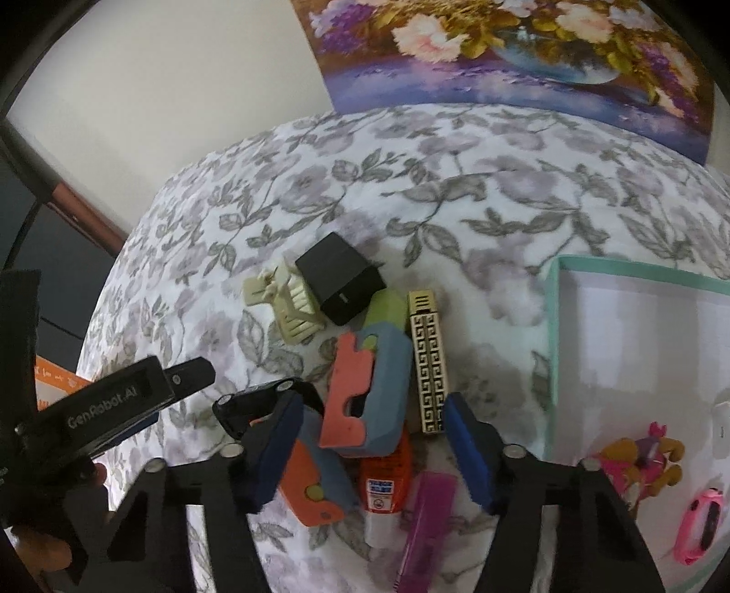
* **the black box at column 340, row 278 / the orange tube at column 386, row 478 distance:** 0.12 m
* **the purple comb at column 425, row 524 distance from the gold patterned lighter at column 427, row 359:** 0.09 m
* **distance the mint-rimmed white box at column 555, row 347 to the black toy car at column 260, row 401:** 0.16 m
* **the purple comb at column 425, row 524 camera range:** 0.12 m
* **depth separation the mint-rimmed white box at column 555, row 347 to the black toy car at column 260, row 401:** 0.03 m
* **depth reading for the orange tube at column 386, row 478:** 0.13 m
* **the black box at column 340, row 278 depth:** 0.17 m
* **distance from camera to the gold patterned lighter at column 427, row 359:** 0.14 m
